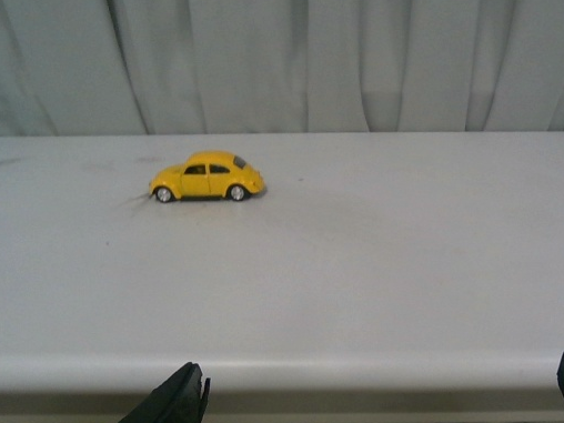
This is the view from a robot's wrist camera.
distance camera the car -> 475 mm.
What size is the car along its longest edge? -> 115 mm.
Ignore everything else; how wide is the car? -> 49 mm.
